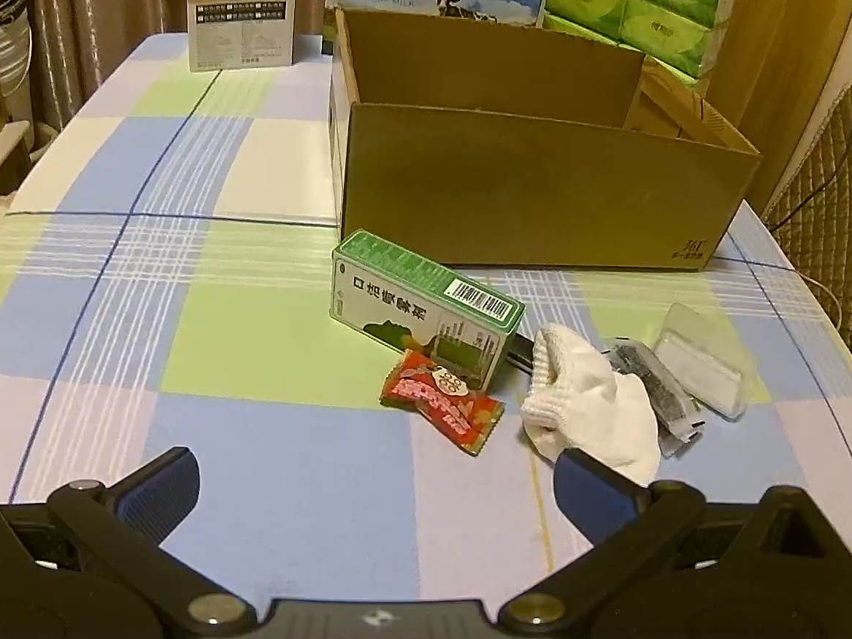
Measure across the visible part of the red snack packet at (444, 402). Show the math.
Real size ≈ 6.8 cm
Endpoints: (391, 371), (492, 431)
Apparent size = √((492 − 391)² + (431 − 371)²) = 117 px
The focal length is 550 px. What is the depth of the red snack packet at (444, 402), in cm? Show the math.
Depth = focal length × real size / apparent size = 550 × 6.8 / 117 = 32.0 cm
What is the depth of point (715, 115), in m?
0.396
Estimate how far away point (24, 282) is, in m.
0.348
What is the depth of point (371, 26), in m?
0.451
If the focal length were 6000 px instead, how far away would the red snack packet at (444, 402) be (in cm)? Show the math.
Depth = focal length × real size / apparent size = 6000 × 6.8 / 117 = 348.7 cm
